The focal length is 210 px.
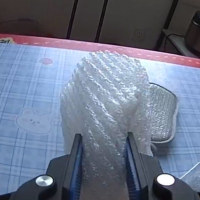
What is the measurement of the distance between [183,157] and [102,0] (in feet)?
3.722

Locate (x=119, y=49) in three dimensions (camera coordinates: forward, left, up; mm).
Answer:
(566, -53, 136)

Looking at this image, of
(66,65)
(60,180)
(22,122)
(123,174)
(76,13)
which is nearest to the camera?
(60,180)

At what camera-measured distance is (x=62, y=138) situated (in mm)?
348

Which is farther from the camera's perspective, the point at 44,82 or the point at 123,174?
the point at 44,82

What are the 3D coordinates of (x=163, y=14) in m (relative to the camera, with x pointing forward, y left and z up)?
(1.391, -0.447, 0.598)

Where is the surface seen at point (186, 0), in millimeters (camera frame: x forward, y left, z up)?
(1321, -613, 702)

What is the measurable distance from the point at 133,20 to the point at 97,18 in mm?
257

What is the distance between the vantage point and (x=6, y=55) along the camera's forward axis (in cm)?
46.4

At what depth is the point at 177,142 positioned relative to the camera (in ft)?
1.261

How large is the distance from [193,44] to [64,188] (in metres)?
1.375

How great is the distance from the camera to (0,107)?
1.194ft

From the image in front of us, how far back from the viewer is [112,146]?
11.2 centimetres

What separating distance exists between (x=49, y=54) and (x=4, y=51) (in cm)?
11.3

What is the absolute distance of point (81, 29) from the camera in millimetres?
1351

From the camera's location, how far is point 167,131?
37.4cm

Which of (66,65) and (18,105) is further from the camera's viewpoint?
(66,65)

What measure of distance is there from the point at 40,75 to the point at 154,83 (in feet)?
0.853

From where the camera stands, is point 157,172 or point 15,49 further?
point 15,49

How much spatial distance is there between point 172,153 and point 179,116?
0.325 ft

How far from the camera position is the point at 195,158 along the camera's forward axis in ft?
1.196

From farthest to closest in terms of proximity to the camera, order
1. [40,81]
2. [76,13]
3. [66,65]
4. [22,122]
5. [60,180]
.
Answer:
[76,13] > [66,65] > [40,81] > [22,122] > [60,180]

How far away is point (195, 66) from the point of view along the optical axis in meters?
0.590
